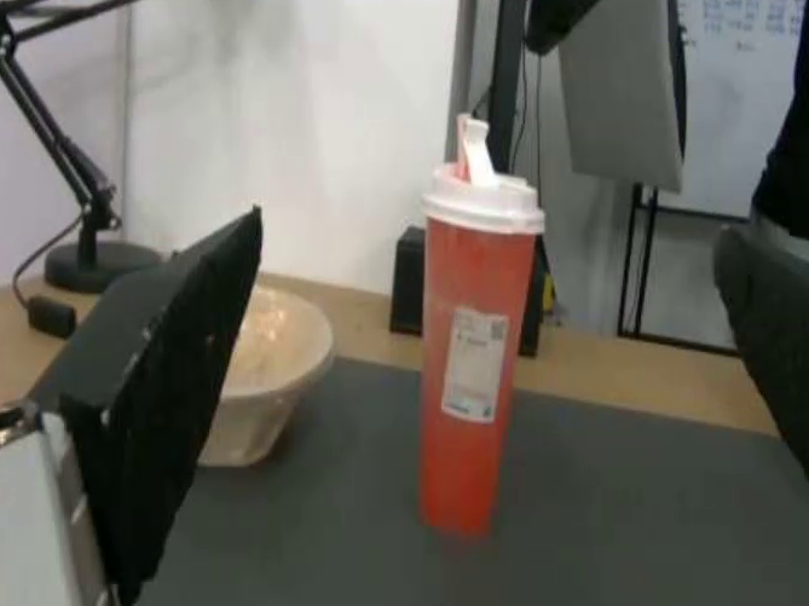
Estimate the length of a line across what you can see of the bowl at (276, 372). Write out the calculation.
Physical span ≈ 15.8 cm
Opposite edges: (246, 464), (301, 298)
Span in the image = √((301 - 246)² + (464 - 298)²) = 175 px
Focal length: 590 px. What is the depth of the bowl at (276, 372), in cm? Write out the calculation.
Depth = focal length × physical span / span in the image = 590 × 15.8 / 175 = 53.3 cm
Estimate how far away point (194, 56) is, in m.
0.953
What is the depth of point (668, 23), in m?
1.779
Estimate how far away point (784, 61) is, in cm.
270.7
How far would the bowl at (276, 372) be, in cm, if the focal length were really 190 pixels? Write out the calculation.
Depth = focal length × physical span / span in the image = 190 × 15.8 / 175 = 17.2 cm
